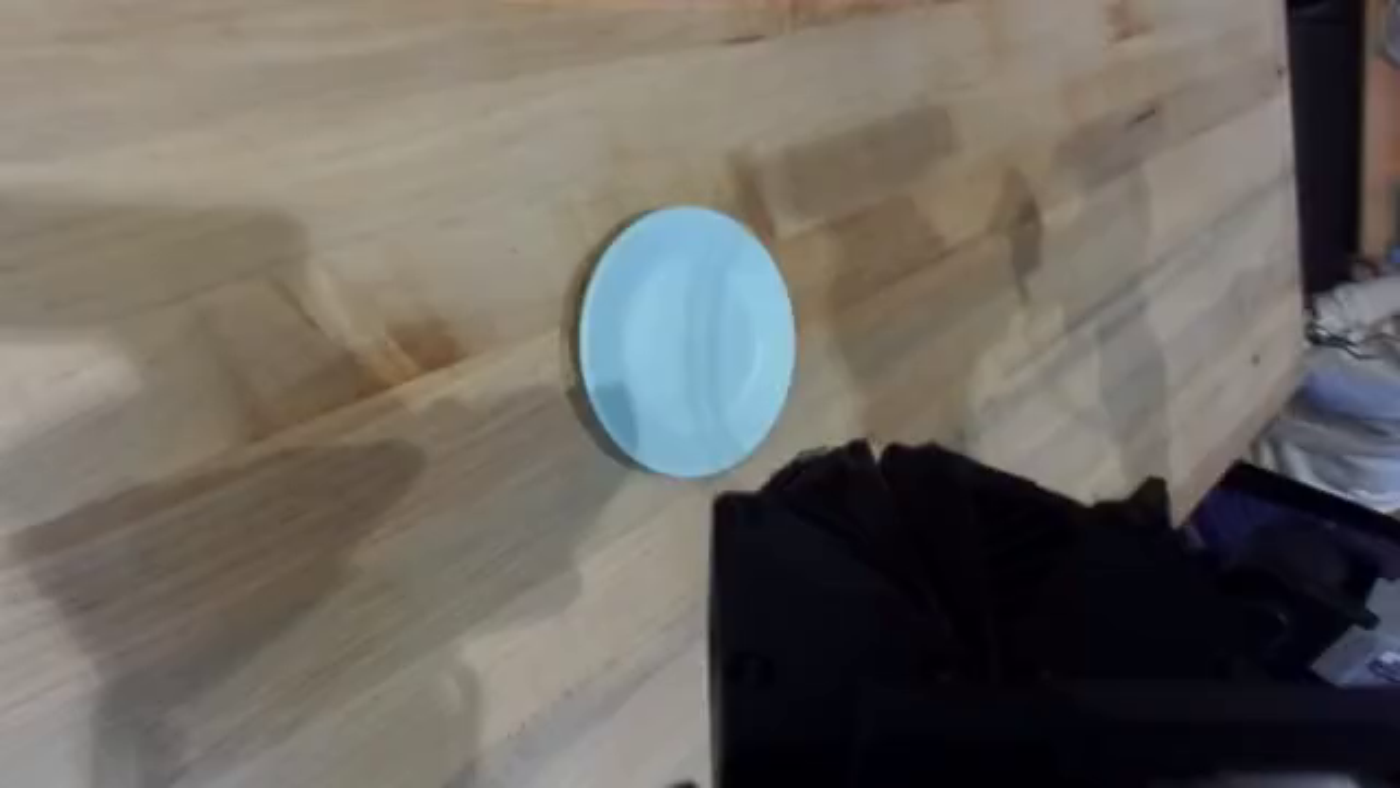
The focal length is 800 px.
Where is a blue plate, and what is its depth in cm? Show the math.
Location: (687, 335)
Opposite edges: (687, 206), (687, 476)
Size in pixels = 476 - 206 = 270 px
Physical size ~ 11.4 cm
Distance from the camera = focal length * physical size / size in pixels = 800 * 11.4 / 270 = 33.8 cm
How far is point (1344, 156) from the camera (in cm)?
154.6
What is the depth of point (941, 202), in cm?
45.6
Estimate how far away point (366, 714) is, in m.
0.268
